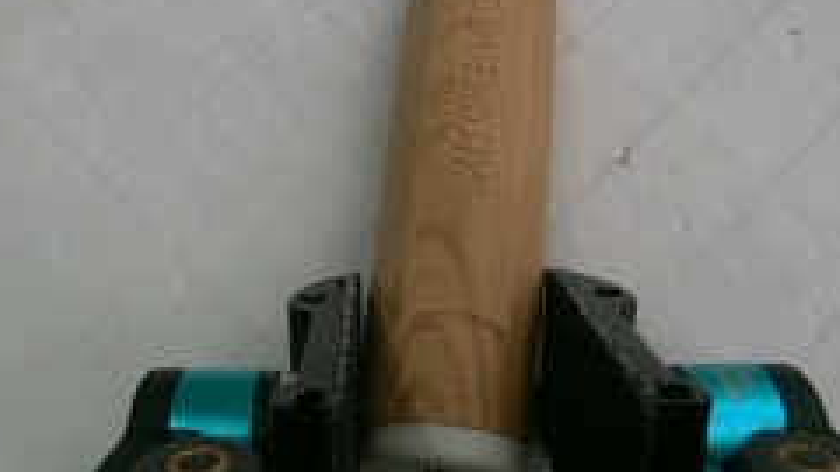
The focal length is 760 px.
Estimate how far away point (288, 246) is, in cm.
11.7
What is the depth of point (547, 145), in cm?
10.4
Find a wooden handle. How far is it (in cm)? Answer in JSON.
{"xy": [460, 253], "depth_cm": 9.2}
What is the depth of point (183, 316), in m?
0.115
